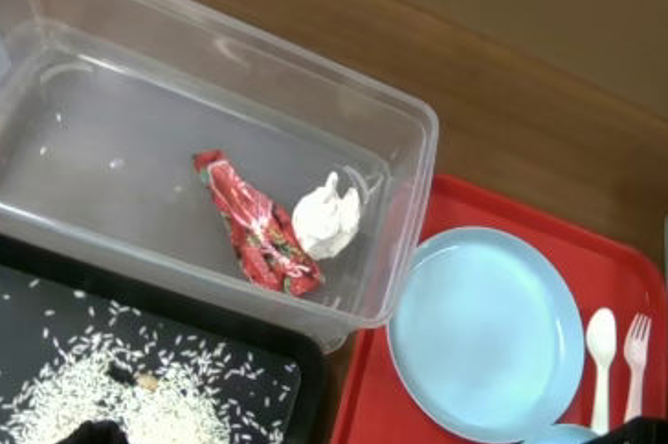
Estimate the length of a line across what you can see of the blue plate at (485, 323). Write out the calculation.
Physical size ≈ 18.0 cm
Edges: (454, 431), (525, 242)
Size in pixels = √((525 − 454)² + (431 − 242)²) = 202 px
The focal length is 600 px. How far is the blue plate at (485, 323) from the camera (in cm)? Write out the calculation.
Distance = focal length × physical size ÷ size in pixels = 600 × 18.0 ÷ 202 = 53.5 cm
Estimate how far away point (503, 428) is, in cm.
48.8
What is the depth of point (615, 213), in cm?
63.5
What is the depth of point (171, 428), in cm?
40.5
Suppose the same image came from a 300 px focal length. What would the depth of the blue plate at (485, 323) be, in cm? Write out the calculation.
Distance = focal length × physical size ÷ size in pixels = 300 × 18.0 ÷ 202 = 26.7 cm
